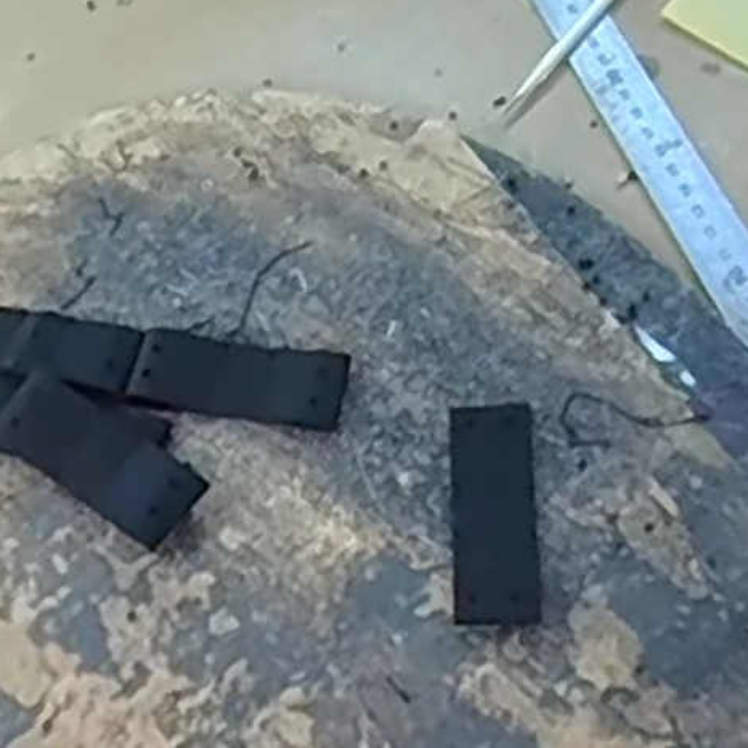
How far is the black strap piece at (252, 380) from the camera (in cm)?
37.8
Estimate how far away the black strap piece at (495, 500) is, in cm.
35.3
